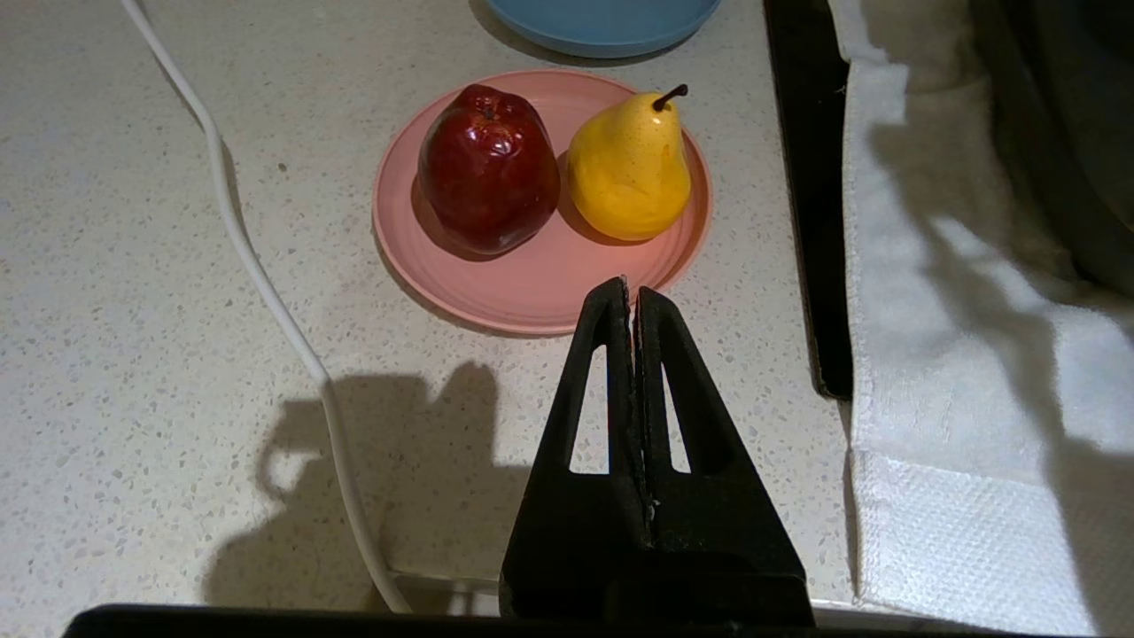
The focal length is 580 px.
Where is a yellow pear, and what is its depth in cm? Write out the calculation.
Position in the image: (629, 167)
Edges: (613, 105), (638, 241)
Apparent span = sqrt((638 - 613)^2 + (241 - 105)^2) = 138 px
Physical span ≈ 7.4 cm
Distance from the camera = focal length * physical span / apparent span = 580 * 7.4 / 138 = 31.1 cm
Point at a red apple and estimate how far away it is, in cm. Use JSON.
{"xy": [486, 167], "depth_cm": 27.5}
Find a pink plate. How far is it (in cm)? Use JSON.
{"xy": [532, 291], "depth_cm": 32.6}
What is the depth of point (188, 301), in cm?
31.7
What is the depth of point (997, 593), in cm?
26.1
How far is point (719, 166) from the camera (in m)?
0.386
